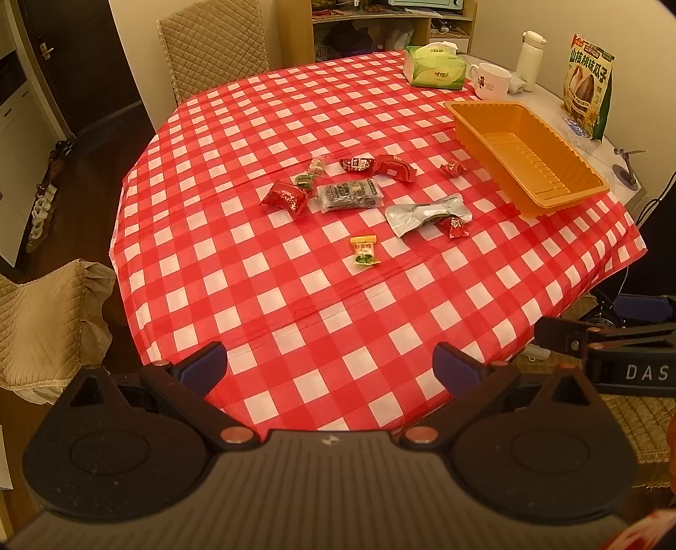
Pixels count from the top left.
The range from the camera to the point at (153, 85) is 45.0in.
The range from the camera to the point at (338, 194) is 16.4in.
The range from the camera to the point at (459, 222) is 15.1in.
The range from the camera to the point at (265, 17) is 44.6in.
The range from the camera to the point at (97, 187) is 65.4in.
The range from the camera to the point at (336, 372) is 12.2in.
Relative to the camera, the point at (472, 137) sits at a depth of 17.9in.
